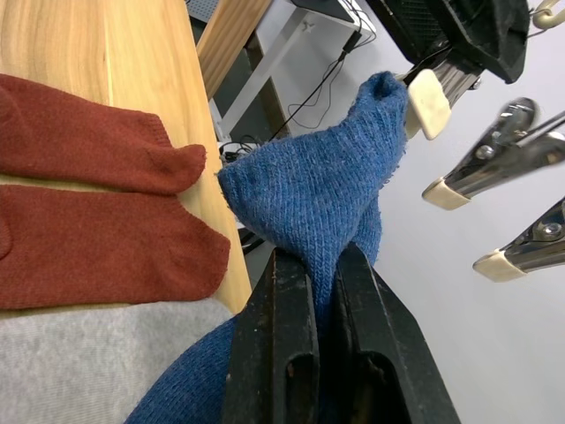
Could you estimate how much farther the spot at pixel (549, 243) is from the camera than the spot at pixel (377, 289)?
A. 5.4 inches
B. 3.0 inches
C. 1.6 inches
B. 3.0 inches
What is the distance between the camera and the spot at pixel (514, 18)?
A. 4.3 inches
B. 9.1 inches
C. 19.4 inches
A. 4.3 inches
Would the spot at pixel (403, 325) be farther from the viewpoint than the spot at pixel (42, 240)?
A. Yes
B. No
B. No
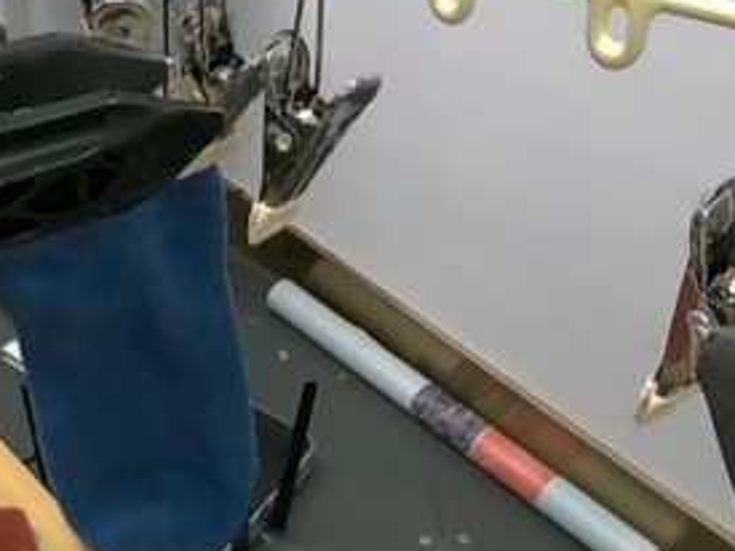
Could you estimate how much farther the spot at pixel (105, 196) is from the camera than the spot at pixel (722, 397)?
A. 10.7 inches
B. 5.3 inches
C. 3.7 inches
D. 7.5 inches
C. 3.7 inches
What is the distance between the camera and the spot at pixel (722, 389)?
A. 1.0 inches
B. 2.7 inches
C. 1.7 inches
D. 4.3 inches
D. 4.3 inches
Would the spot at pixel (215, 119) be farther from the viewpoint than the spot at pixel (527, 480)?
A. No
B. Yes
A. No
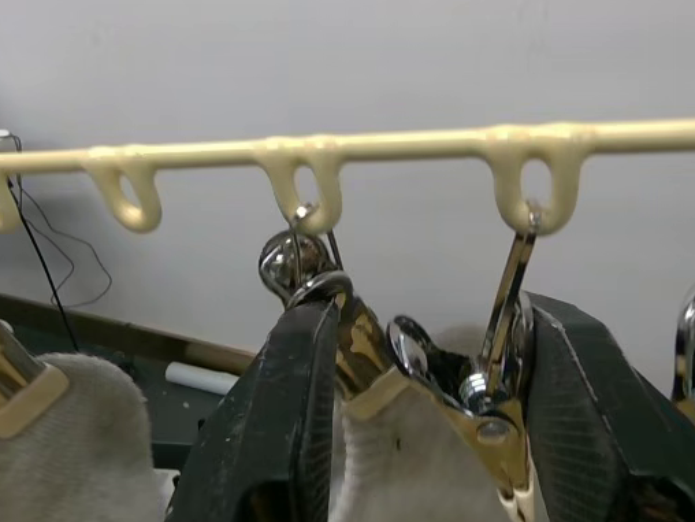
What is the distance between the camera and the spot at pixel (504, 476)?
A. 6.6 inches
B. 17.0 inches
C. 10.6 inches
D. 4.1 inches
D. 4.1 inches
Would the spot at pixel (498, 444) be farther from the viewpoint than the spot at pixel (579, 387)?
A. No
B. Yes
B. Yes
